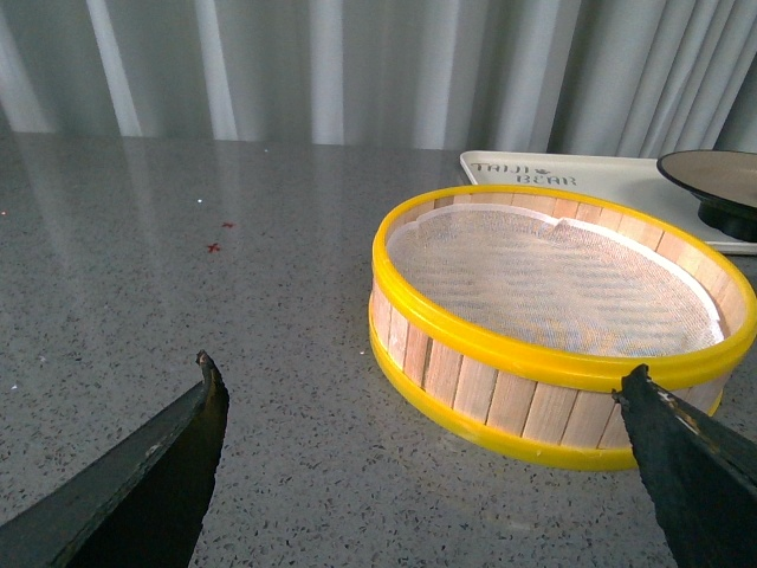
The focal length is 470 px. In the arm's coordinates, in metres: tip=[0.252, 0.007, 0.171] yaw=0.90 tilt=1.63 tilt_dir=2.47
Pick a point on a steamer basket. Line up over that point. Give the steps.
Steamer basket: at (550, 397)
Spot straight below the gripper: below the image
Gap right in the image ≈ 0.070 m
Gap up in the image ≈ 0.085 m
Image right, in the arm's axes = (cos(yaw), sin(yaw)) = (cos(0.90), sin(0.90)) = (0.622, 0.783)
Image up, in the arm's axes = (-sin(yaw), cos(yaw)) = (-0.783, 0.622)
Move = gap right × image right + gap up × image up = 0.070 × (0.622, 0.783) + 0.085 × (-0.783, 0.622) = (-0.023, 0.108) m
Target = tip + move = (0.252, 0.007) + (-0.023, 0.108) = (0.229, 0.115) m
Distance to move = √((-0.023)² + 0.108²) = 0.110 m
Lined up already (within 0.02 m)? 0.110 ≥ 0.02, so no
